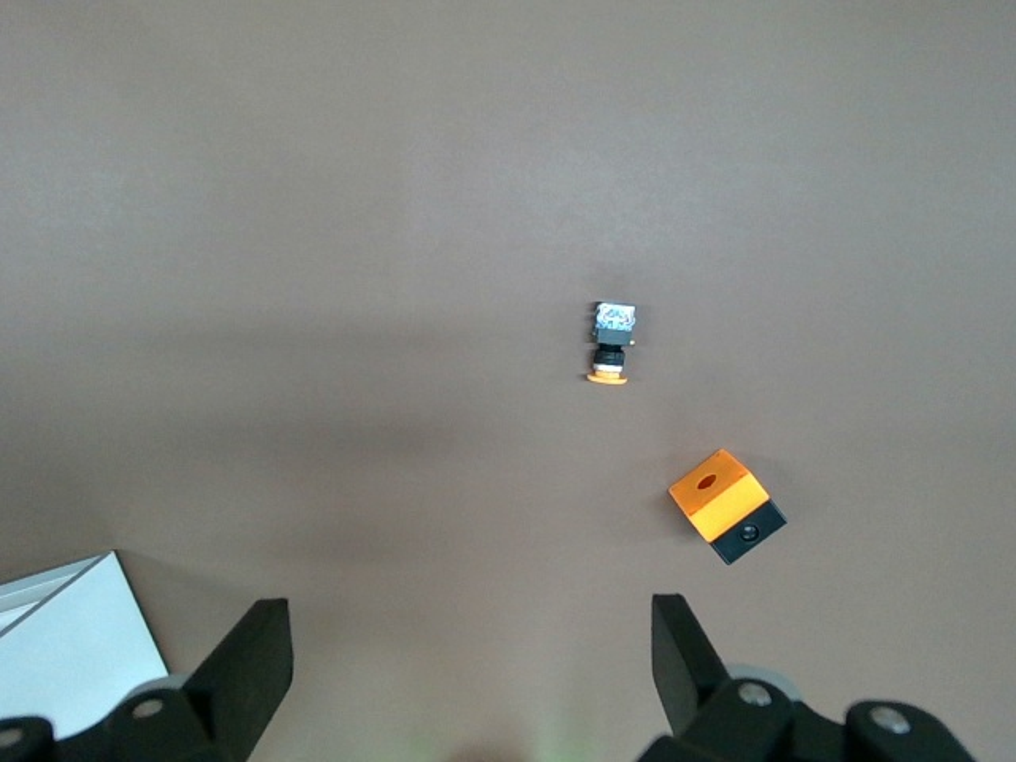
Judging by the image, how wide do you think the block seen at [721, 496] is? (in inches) 2.8 in
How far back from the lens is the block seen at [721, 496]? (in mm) 568 mm
